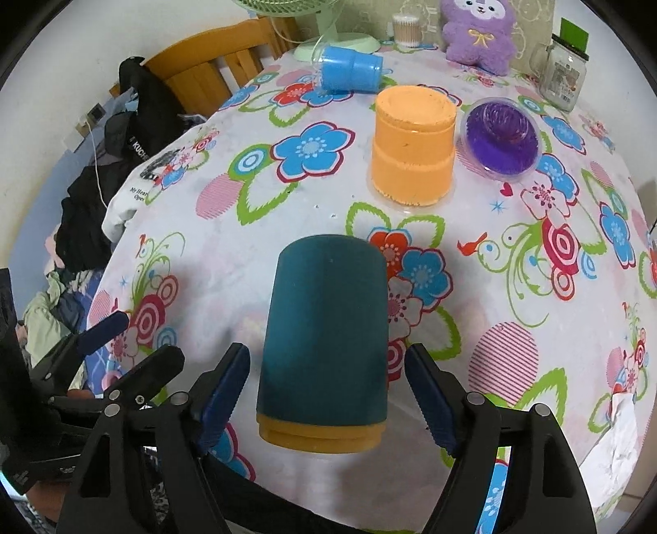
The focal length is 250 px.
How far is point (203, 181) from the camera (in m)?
0.251
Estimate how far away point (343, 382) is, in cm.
9.9
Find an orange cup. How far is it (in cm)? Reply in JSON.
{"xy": [412, 143], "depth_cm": 13.2}
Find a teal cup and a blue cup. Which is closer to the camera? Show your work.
Teal cup: at (324, 333), depth ≈ 10.7 cm
Blue cup: at (349, 74), depth ≈ 22.6 cm
Depths: 10.7 < 22.6
Closer to the camera: teal cup
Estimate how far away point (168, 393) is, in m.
0.169
